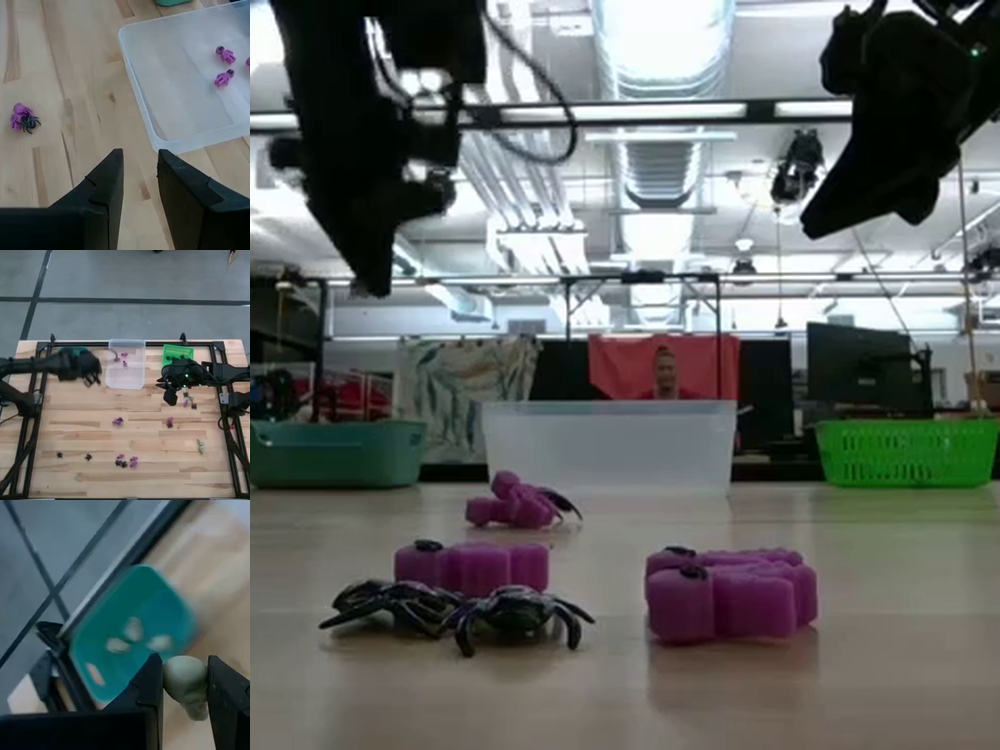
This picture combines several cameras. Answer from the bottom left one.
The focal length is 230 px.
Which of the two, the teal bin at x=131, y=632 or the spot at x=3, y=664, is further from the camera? spot at x=3, y=664
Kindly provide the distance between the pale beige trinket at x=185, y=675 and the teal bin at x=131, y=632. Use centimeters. 20.9
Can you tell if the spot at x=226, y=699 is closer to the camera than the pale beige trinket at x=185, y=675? Yes
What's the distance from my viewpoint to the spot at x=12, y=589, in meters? 2.286
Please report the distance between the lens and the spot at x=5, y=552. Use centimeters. 245.2
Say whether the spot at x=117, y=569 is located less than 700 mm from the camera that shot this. Yes
